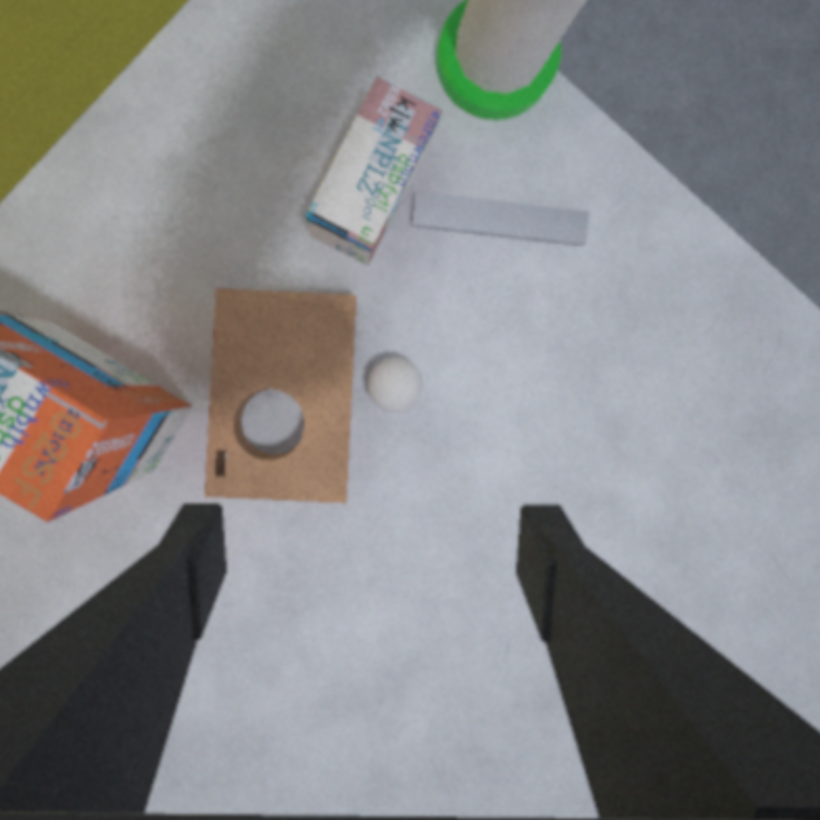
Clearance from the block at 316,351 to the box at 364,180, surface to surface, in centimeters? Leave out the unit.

2.8

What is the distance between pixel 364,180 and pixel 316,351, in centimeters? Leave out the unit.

11.7

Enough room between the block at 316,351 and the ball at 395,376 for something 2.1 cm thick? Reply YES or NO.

NO

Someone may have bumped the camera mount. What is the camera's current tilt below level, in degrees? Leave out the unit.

83

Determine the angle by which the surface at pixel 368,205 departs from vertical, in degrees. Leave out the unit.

90

